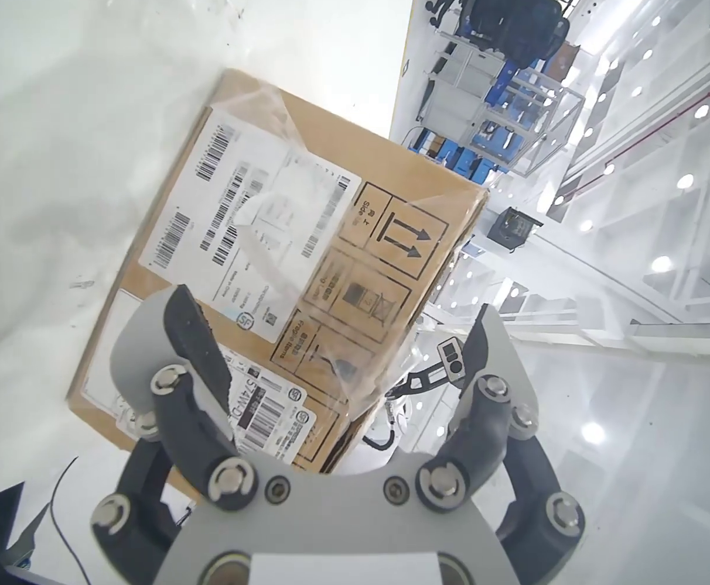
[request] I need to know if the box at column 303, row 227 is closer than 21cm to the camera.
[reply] Yes.
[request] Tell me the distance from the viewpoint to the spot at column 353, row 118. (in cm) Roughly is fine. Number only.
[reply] 37
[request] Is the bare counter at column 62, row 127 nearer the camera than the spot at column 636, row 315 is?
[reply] Yes.
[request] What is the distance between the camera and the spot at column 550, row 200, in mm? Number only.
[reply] 5112
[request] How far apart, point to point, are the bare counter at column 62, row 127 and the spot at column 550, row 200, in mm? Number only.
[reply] 6425
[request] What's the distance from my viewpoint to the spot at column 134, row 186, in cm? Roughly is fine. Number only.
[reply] 14
